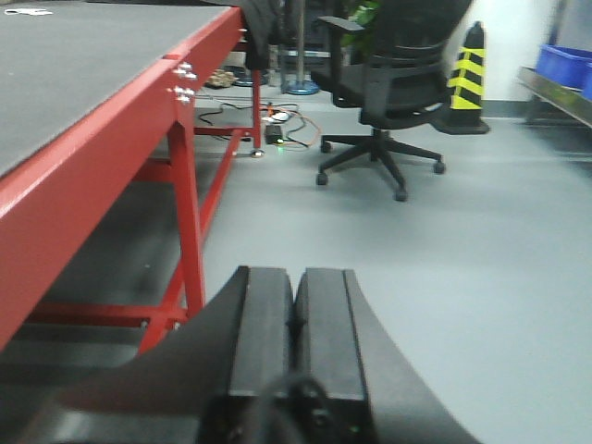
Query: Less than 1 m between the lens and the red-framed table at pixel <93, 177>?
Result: Yes
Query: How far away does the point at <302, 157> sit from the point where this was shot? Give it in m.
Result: The point at <302, 157> sits about 2.58 m away.
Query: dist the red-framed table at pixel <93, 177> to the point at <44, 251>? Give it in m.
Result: ~0.12 m
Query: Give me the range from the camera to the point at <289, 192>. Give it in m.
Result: Estimated at 2.17 m.
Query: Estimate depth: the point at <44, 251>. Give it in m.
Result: Close to 0.41 m.
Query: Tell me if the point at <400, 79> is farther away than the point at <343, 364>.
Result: Yes
